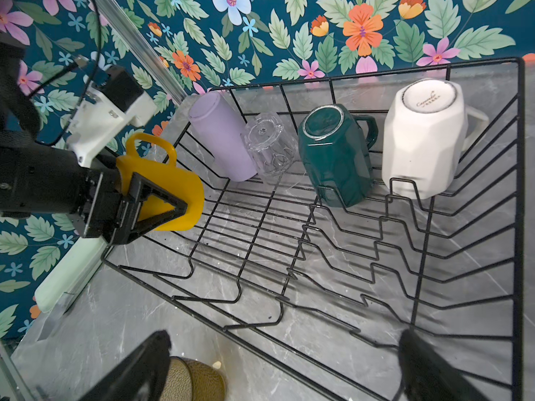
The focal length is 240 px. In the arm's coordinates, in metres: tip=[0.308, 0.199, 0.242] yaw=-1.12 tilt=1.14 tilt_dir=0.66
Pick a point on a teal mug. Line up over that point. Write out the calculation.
Teal mug: pixel (334, 143)
Spot straight below the gripper: (364, 373)
Offset right in the image ≈ 0.025 m, after correcting for the viewing angle (in raw pixels, the point is left of the landing spot)
Offset up in the image ≈ 0.181 m
Image right, in the arm's axes = (cos(yaw), sin(yaw)) = (cos(-1.12), sin(-1.12)) = (0.436, -0.900)
Image up, in the arm's axes = (-sin(yaw), cos(yaw)) = (0.900, 0.436)
Move = offset right × image right + offset up × image up = 0.025 × (0.436, -0.900) + 0.181 × (0.900, 0.436) = (0.174, 0.056) m
Target = tip + move = (0.308, 0.199) + (0.174, 0.056) = (0.482, 0.255) m
Length of the move = √(0.174² + 0.056²) = 0.183 m
Lined up already (within 0.02 m)? 0.183 ≥ 0.02, so no
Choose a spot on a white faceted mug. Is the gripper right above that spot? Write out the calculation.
White faceted mug: pixel (426, 125)
Spot straight below the gripper: (364, 373)
Offset right in the image ≈ 0.108 m
Offset up in the image ≈ 0.171 m
Image right, in the arm's axes = (cos(yaw), sin(yaw)) = (cos(-1.12), sin(-1.12)) = (0.436, -0.900)
Image up, in the arm's axes = (-sin(yaw), cos(yaw)) = (0.900, 0.436)
Move = offset right × image right + offset up × image up = 0.108 × (0.436, -0.900) + 0.171 × (0.900, 0.436) = (0.201, -0.023) m
Target = tip + move = (0.308, 0.199) + (0.201, -0.023) = (0.509, 0.176) m
Length of the move = √(0.201² + (-0.023)²) = 0.202 m
Lined up (within 0.02 m)? 0.202 ≥ 0.02, so no
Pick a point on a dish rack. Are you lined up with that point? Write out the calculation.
Dish rack: pixel (377, 281)
Spot straight below the gripper: (364, 373)
Offset right in the image ≈ 0.033 m
Offset up in the image ≈ 0.087 m
Image right, in the arm's axes = (cos(yaw), sin(yaw)) = (cos(-1.12), sin(-1.12)) = (0.436, -0.900)
Image up, in the arm's axes = (-sin(yaw), cos(yaw)) = (0.900, 0.436)
Move = offset right × image right + offset up × image up = 0.033 × (0.436, -0.900) + 0.087 × (0.900, 0.436) = (0.093, 0.008) m
Target = tip + move = (0.308, 0.199) + (0.093, 0.008) = (0.401, 0.207) m
Length of the move = √(0.093² + 0.008²) = 0.093 m
Lined up (within 0.02 m)? 0.093 ≥ 0.02, so no
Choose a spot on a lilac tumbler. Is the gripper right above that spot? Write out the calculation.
Lilac tumbler: pixel (217, 122)
Spot straight below the gripper: (364, 373)
Offset right in the image ≈ -0.133 m
Offset up in the image ≈ 0.288 m
Image right, in the arm's axes = (cos(yaw), sin(yaw)) = (cos(-1.12), sin(-1.12)) = (0.436, -0.900)
Image up, in the arm's axes = (-sin(yaw), cos(yaw)) = (0.900, 0.436)
Move = offset right × image right + offset up × image up = -0.133 × (0.436, -0.900) + 0.288 × (0.900, 0.436) = (0.201, 0.245) m
Target = tip + move = (0.308, 0.199) + (0.201, 0.245) = (0.509, 0.444) m
Length of the move = √(0.201² + 0.245²) = 0.317 m
Lined up (within 0.02 m)? 0.317 ≥ 0.02, so no
